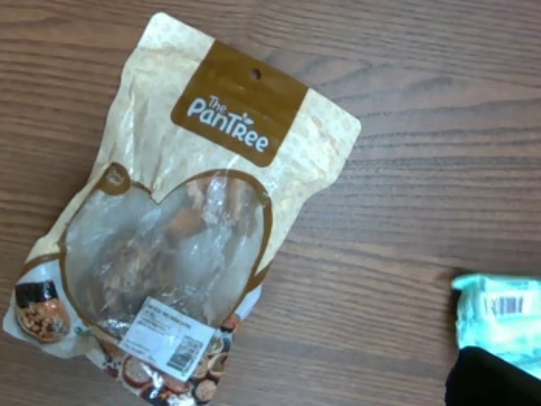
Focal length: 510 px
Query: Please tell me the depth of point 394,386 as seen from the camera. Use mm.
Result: 355
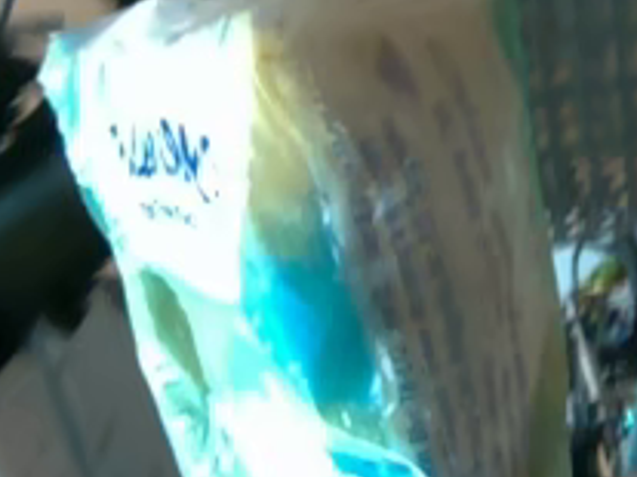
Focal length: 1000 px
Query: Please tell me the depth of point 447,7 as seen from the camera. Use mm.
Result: 85
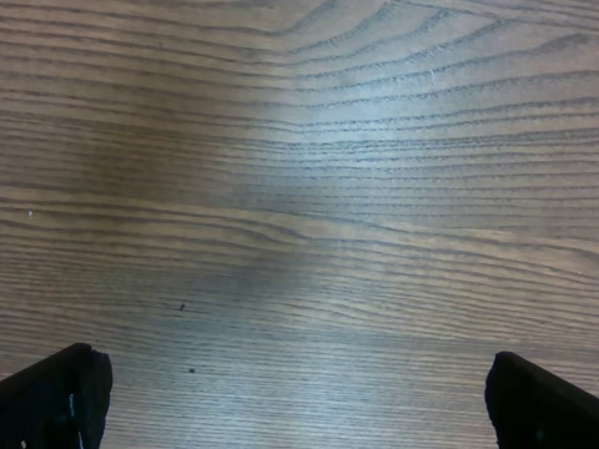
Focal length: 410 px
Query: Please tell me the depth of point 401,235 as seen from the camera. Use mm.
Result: 245
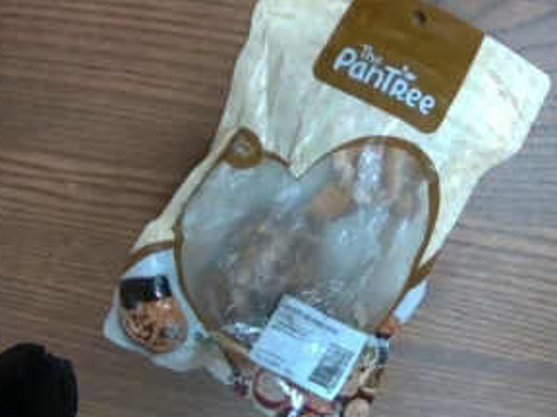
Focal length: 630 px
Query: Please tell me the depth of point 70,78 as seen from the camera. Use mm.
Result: 357
